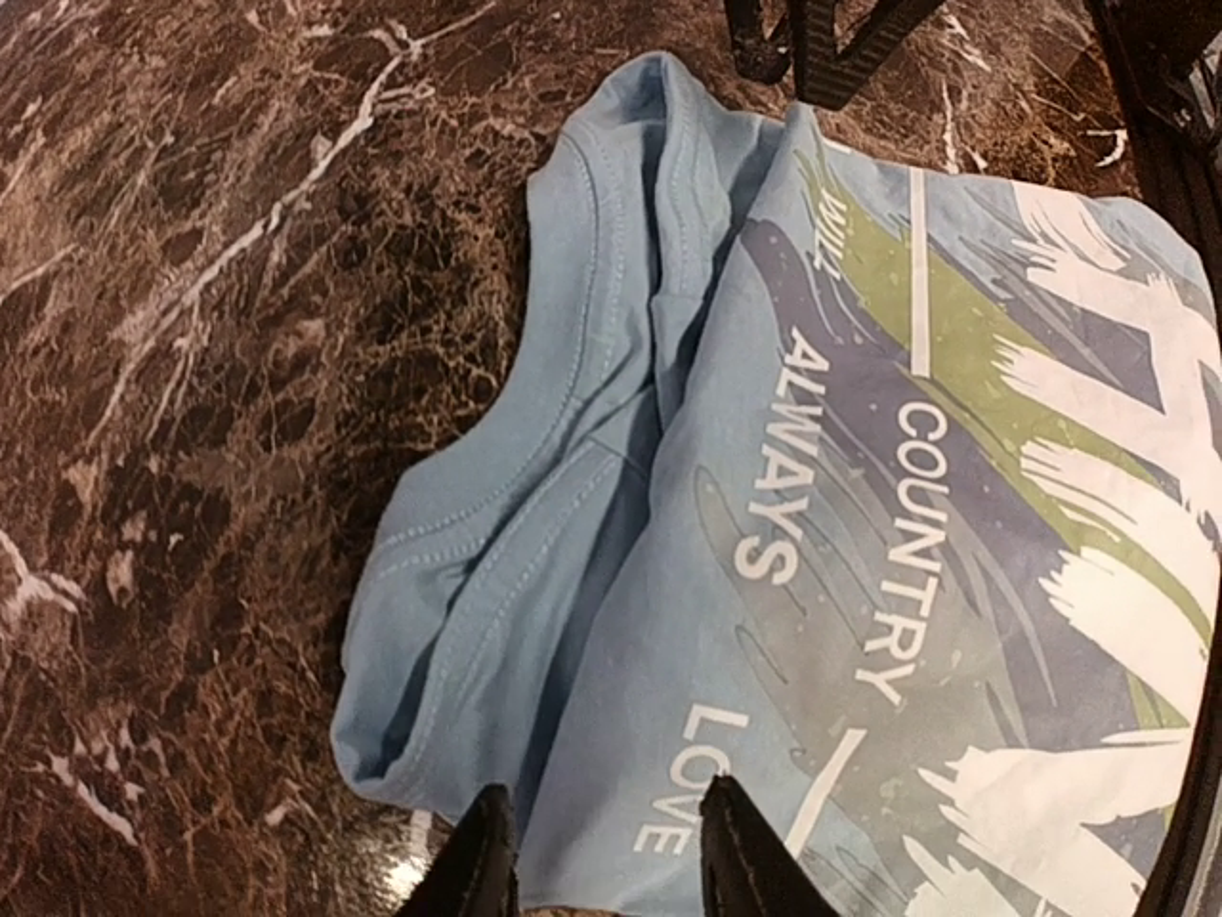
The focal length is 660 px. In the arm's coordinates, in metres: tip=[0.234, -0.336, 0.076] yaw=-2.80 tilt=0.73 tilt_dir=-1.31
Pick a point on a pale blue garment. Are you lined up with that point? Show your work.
Pale blue garment: at (821, 511)
Where the gripper would land if it went straight down: (597, 773)
Error right in the image ≈ 0.047 m
Error up in the image ≈ 0.052 m
Image right, in the arm's axes = (cos(yaw), sin(yaw)) = (cos(-2.80), sin(-2.80)) = (-0.942, -0.335)
Image up, in the arm's axes = (-sin(yaw), cos(yaw)) = (0.335, -0.942)
Move = error right × image right + error up × image up = 0.047 × (-0.942, -0.335) + 0.052 × (0.335, -0.942) = (-0.027, -0.065) m
Goal = tip + move = (0.234, -0.336) + (-0.027, -0.065) = (0.207, -0.401) m
Length of the move = √((-0.027)² + (-0.065)²) = 0.070 m
Lined up (within 0.02 m)? 0.070 ≥ 0.02, so no
